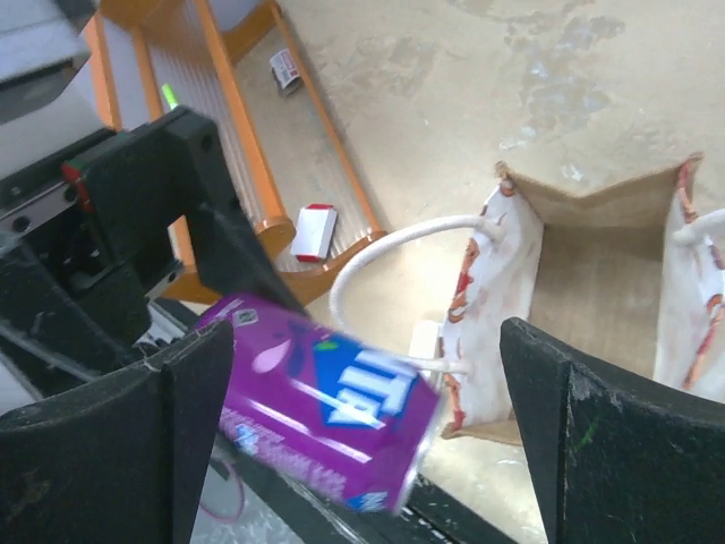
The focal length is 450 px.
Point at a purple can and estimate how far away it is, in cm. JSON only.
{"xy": [325, 407], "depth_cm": 17.0}
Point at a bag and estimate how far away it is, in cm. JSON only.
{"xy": [613, 269], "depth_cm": 41.7}
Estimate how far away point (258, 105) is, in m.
0.727
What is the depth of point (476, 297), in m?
0.360
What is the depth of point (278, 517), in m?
0.551
